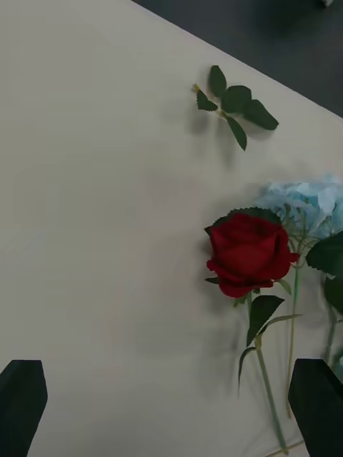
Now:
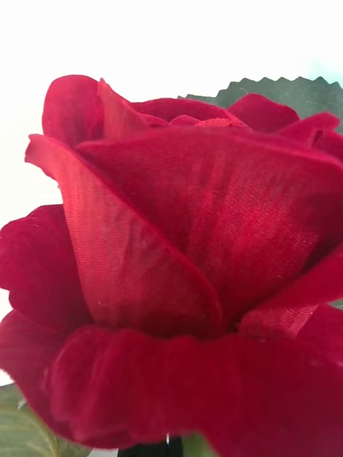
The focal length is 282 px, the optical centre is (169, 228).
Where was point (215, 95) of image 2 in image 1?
[227, 215]
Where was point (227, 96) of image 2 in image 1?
[230, 214]
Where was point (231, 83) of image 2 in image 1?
[230, 210]
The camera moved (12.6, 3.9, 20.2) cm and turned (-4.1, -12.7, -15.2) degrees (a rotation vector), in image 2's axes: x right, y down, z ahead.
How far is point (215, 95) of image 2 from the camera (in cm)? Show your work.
Same point in image 1: (227, 215)
Lens distortion: small
Corrected for the turn = (227, 215) rotated by (4.1, 12.7, 15.2) degrees = (300, 219)
Shift in y = 219 - 95 = 124 px
Pixels from centre = 219 - 228 = -9 px
Depth = (focal length * move down - pixels from centre * move ahead) / shift = (282 * 3.9 - (-9) * 20.2) / 124 = (1099.8 - (-181.8)) / 124 = 1281.6 / 124 = 10.3 cm
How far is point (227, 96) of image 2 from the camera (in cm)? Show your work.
Same point in image 1: (230, 214)
Lens distortion: small
Corrected for the turn = (230, 214) rotated by (4.1, 12.7, 15.2) degrees = (304, 219)
Shift in y = 219 - 96 = 123 px
Pixels from centre = 219 - 228 = -9 px
Depth = (focal length * move down - pixels from centre * move ahead) / shift = (282 * 3.9 - (-9) * 20.2) / 123 = (1099.8 - (-181.8)) / 123 = 1281.6 / 123 = 10.4 cm
